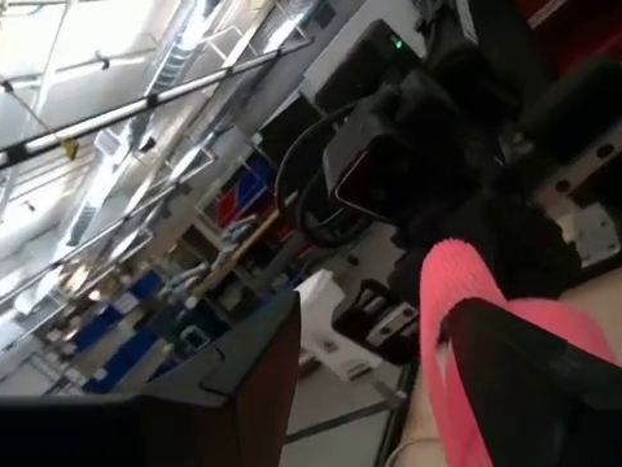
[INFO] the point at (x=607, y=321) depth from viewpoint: 1.4 ft
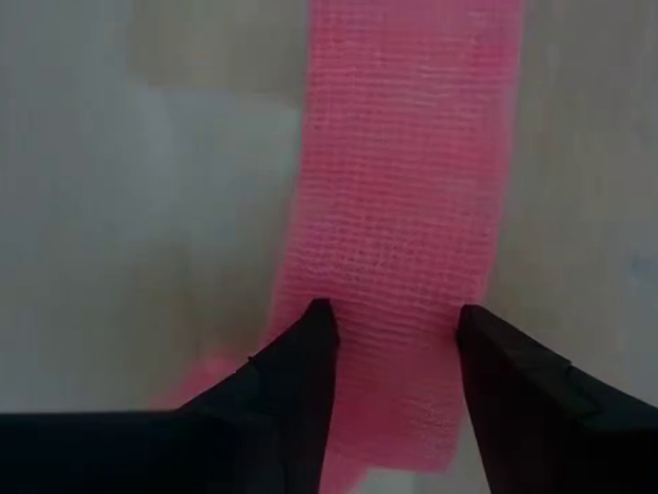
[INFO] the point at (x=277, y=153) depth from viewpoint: 0.3 ft
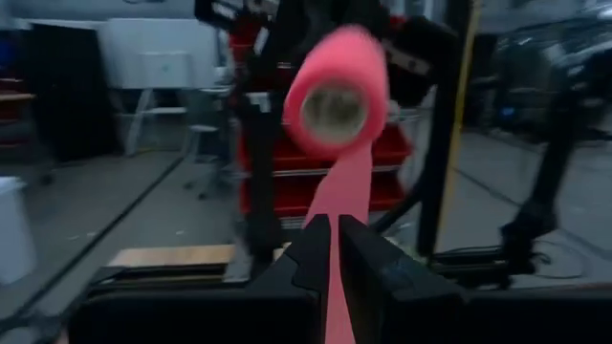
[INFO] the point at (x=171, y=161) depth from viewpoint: 13.6 ft
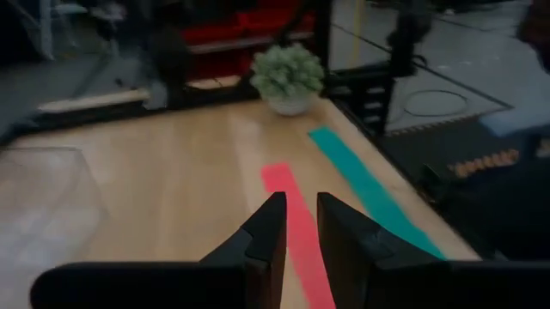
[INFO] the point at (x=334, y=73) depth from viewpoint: 2.4 ft
